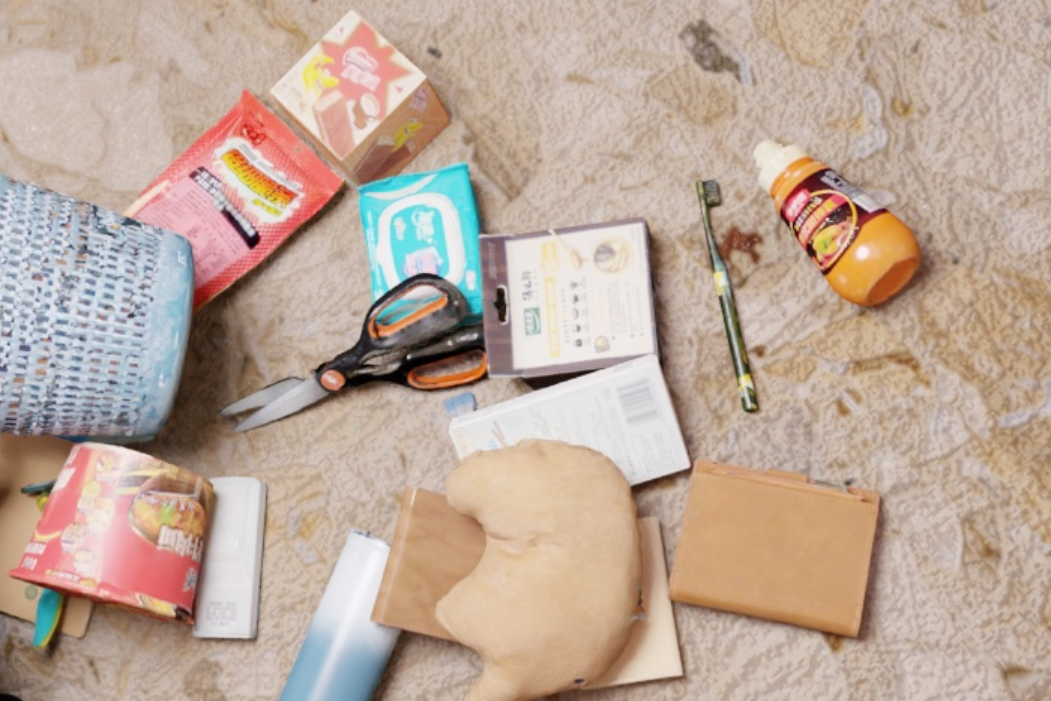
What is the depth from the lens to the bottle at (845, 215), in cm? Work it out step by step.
Opposite edges: (758, 145), (901, 289)
Real size parallel to the image plane: about 14.7 cm
Apparent size = sqrt((901 - 758)^2 + (289 - 145)^2) = 203 px
Focal length: about 1380 px
Distance from the camera = focal length * real size / apparent size = 1380 * 14.7 / 203 = 99.9 cm
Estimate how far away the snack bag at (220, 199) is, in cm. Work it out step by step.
Opposite edges: (194, 308), (335, 172)
Real size parallel to the image plane: about 15.9 cm
Apparent size = sqrt((335 - 194)^2 + (308 - 172)^2) = 196 px
Distance from the camera = focal length * real size / apparent size = 1380 * 15.9 / 196 = 111.9 cm
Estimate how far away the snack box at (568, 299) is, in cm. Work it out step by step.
Opposite edges: (483, 310), (654, 292)
Real size parallel to the image plane: about 12.8 cm
Apparent size = sqrt((654 - 483)^2 + (310 - 292)^2) = 172 px
Distance from the camera = focal length * real size / apparent size = 1380 * 12.8 / 172 = 102.7 cm
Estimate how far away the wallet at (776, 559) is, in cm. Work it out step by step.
Opposite edges: (679, 527), (871, 567)
Real size parallel to the image plane: about 13.6 cm
Apparent size = sqrt((871 - 679)^2 + (567 - 527)^2) = 196 px
Distance from the camera = focal length * real size / apparent size = 1380 * 13.6 / 196 = 95.8 cm
